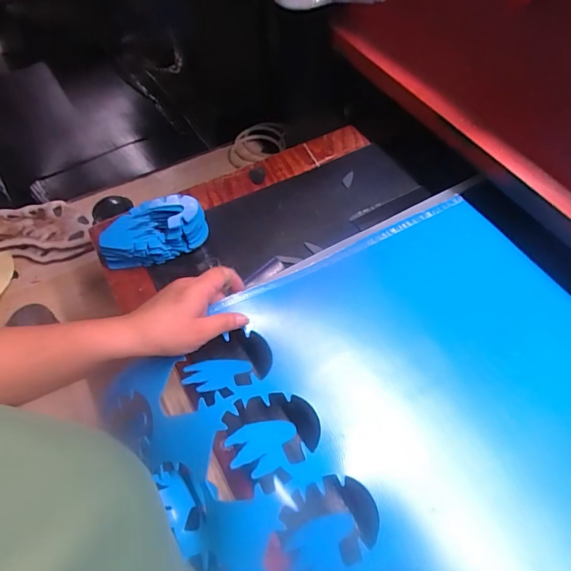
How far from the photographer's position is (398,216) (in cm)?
53.6

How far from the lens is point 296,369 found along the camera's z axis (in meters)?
0.424

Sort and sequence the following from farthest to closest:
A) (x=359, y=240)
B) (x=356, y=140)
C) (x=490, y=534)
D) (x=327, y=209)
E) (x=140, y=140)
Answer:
(x=140, y=140) > (x=356, y=140) > (x=327, y=209) > (x=359, y=240) > (x=490, y=534)

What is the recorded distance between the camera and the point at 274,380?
407 millimetres

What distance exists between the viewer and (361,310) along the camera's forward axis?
47.2 cm

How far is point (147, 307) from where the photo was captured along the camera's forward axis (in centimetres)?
38.8

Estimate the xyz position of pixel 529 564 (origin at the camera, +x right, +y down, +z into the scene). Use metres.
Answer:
(0.202, 0.231, 0.340)

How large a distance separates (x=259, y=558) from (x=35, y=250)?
796 mm

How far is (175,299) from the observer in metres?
0.388

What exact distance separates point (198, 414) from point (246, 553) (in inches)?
4.65

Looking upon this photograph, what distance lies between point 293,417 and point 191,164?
2.637 ft

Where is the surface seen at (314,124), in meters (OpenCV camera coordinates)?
(0.080, -0.453, 1.153)

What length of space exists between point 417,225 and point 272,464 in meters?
0.344

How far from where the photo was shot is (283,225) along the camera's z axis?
0.583 m

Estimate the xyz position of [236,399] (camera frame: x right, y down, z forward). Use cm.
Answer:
(-4.5, 10.5, 37.9)

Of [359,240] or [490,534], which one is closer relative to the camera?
[490,534]

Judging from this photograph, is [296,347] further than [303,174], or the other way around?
[303,174]

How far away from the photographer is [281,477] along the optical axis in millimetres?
339

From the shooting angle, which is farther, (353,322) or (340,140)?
(340,140)

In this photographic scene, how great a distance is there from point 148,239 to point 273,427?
0.951 ft

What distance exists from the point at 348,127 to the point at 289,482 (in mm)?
582

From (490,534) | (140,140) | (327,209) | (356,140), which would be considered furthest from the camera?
(140,140)

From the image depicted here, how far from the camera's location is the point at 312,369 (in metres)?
0.427
